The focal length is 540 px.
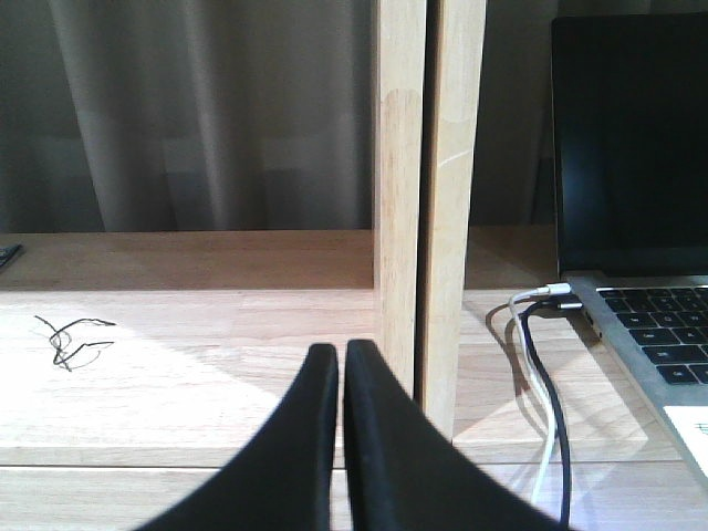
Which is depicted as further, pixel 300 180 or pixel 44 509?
pixel 300 180

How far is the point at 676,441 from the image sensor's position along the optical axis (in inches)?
11.87

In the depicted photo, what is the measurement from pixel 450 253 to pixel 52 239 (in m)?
0.47

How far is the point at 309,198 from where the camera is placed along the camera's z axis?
0.66 metres

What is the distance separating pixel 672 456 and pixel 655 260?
0.637 ft

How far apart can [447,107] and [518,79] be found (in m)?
0.38

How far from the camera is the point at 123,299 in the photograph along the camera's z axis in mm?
466

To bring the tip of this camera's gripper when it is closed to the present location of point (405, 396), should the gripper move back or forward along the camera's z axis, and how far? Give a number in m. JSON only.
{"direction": "back", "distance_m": 0.028}

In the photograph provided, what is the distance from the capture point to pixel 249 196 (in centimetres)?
66.3

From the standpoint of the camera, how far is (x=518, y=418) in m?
0.33

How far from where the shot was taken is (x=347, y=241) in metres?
0.56

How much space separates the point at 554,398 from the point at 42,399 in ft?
1.05

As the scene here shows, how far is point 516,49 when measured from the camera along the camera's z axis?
0.56m

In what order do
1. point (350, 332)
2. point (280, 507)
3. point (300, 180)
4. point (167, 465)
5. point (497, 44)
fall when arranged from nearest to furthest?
1. point (280, 507)
2. point (167, 465)
3. point (350, 332)
4. point (497, 44)
5. point (300, 180)

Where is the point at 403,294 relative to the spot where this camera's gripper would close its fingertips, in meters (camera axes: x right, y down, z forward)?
(0.030, -0.004, 0.150)

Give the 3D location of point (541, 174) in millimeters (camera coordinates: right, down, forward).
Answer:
(222, -76, 611)

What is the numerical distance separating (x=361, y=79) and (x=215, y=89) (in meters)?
0.16

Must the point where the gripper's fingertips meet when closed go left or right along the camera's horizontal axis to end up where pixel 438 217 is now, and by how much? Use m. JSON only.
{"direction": "right", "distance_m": 0.045}

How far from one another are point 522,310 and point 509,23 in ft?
0.98

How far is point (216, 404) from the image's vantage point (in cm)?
34.8

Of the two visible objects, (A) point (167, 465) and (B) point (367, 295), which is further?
(B) point (367, 295)

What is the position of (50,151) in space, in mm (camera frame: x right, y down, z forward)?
(-341, -108, 647)

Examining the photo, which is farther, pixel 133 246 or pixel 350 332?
pixel 133 246

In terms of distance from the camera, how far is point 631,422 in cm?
32.7

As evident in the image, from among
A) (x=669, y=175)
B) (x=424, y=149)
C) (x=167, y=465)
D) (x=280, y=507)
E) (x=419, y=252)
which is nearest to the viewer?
(x=280, y=507)

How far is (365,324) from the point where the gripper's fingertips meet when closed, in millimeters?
302

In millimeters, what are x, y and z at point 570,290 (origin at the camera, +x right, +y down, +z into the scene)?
(181, 38, 436)
